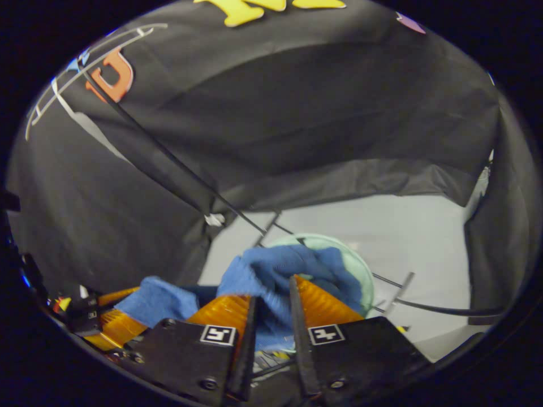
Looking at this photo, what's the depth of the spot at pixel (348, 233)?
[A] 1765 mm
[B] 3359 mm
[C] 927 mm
C
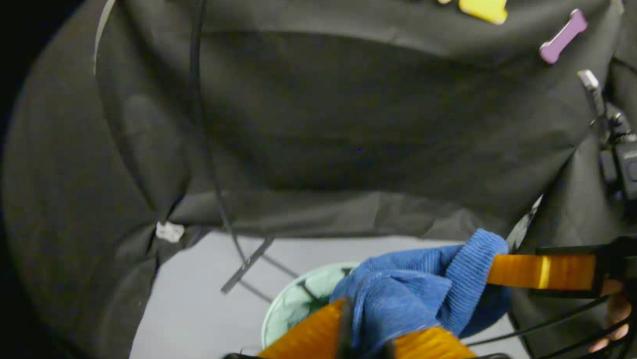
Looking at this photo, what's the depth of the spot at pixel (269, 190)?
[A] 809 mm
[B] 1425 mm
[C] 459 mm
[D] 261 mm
A
